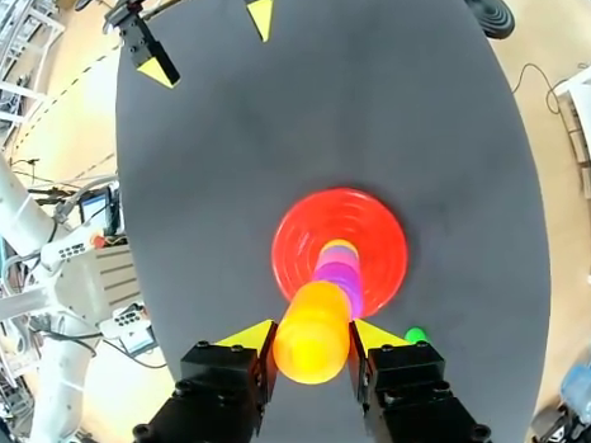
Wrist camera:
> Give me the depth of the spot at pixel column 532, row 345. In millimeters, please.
280 millimetres
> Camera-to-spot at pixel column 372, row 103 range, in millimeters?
327 millimetres
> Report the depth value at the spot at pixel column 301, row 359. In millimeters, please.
75 millimetres
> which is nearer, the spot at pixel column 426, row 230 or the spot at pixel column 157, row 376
the spot at pixel column 426, row 230
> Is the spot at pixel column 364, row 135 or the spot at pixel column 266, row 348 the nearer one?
the spot at pixel column 266, row 348
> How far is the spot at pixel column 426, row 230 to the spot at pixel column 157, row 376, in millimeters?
1591 millimetres
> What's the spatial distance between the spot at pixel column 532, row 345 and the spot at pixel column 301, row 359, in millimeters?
472 millimetres
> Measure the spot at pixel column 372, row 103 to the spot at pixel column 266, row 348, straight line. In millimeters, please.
337 millimetres
